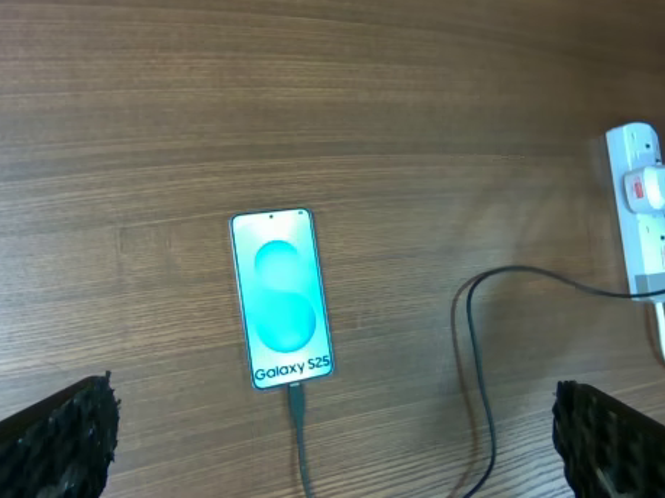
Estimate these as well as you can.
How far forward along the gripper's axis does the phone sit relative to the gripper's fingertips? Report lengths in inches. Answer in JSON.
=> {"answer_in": 10.9}
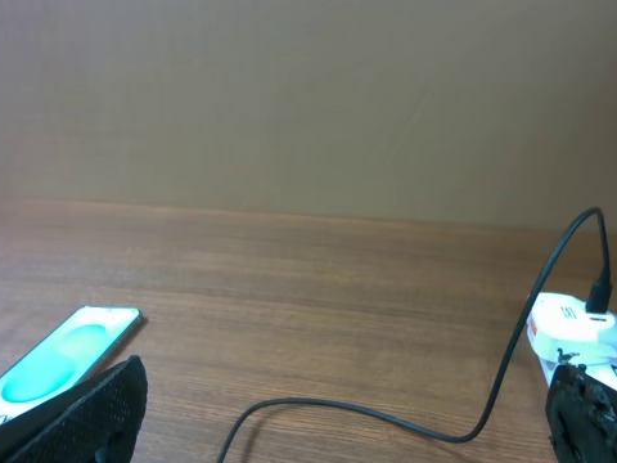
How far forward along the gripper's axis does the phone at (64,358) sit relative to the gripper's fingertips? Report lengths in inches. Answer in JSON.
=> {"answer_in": 8.0}
